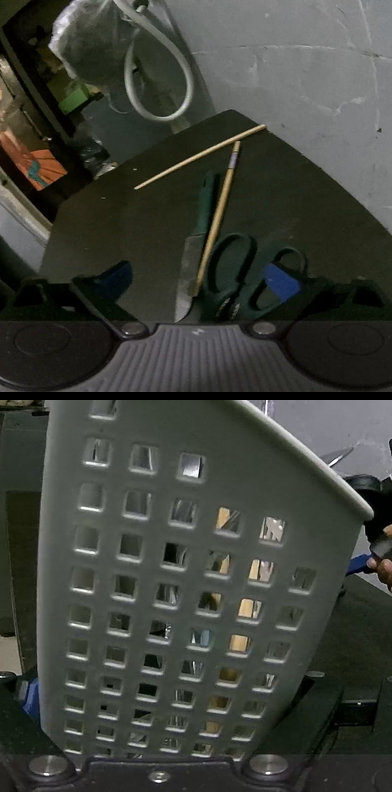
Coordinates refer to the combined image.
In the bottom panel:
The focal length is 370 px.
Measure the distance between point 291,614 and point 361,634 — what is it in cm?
31.0

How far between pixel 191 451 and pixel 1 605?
4.750 feet

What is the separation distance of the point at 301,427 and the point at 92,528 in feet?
2.191

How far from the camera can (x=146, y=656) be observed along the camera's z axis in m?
0.097

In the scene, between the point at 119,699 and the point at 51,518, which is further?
the point at 119,699

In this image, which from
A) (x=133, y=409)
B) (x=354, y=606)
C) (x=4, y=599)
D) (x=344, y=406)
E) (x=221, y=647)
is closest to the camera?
(x=133, y=409)

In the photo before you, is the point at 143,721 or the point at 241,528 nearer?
the point at 241,528

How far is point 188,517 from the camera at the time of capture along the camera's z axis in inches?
3.18

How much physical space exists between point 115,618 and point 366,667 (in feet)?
0.916

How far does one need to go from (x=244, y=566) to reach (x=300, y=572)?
0.015 metres

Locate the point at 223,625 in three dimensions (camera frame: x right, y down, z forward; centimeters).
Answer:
(0.7, 0.7, 9.2)

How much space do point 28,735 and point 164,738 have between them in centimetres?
4.7

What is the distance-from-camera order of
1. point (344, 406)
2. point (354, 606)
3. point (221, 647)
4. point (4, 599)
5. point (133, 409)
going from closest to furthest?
1. point (133, 409)
2. point (221, 647)
3. point (354, 606)
4. point (344, 406)
5. point (4, 599)

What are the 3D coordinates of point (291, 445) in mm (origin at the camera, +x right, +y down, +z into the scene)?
(21, -31, 73)

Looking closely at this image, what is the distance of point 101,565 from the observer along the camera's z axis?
0.280ft

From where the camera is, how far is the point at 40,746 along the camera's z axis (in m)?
0.068

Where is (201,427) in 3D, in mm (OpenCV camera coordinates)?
(2, -35, 72)

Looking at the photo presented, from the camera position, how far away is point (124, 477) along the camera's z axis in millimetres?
77

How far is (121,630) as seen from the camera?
0.309 feet

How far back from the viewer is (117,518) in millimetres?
81

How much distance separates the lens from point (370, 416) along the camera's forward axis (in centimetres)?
50.2

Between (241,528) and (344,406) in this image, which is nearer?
(241,528)

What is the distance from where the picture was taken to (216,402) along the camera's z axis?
0.228ft
